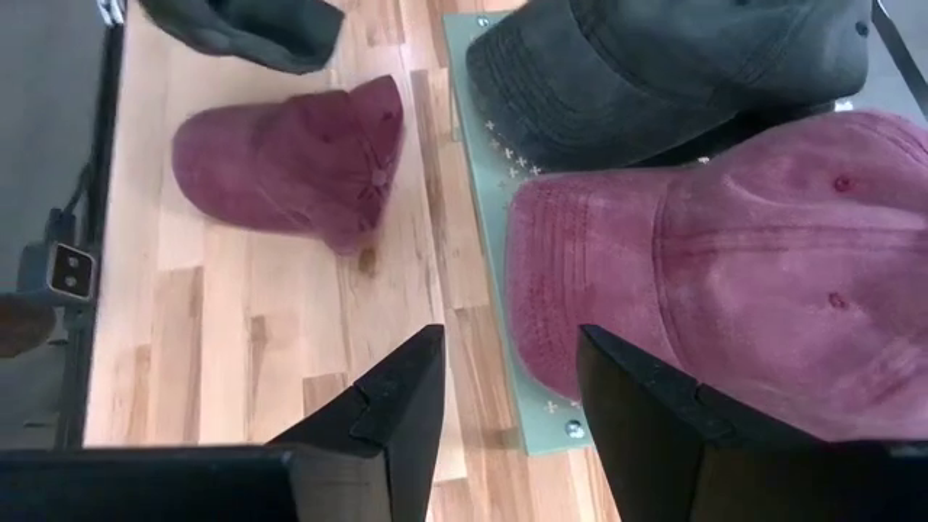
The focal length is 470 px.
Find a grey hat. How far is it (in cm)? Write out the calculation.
Location: (614, 77)
Edges: (471, 85), (862, 85)
Size in pixels = 862 - 471 = 391 px
True size: about 20.7 cm
Depth = focal length * true size / size in pixels = 470 * 20.7 / 391 = 24.9 cm
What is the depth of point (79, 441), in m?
0.389
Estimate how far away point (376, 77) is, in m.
0.524
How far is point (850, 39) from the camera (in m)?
0.227
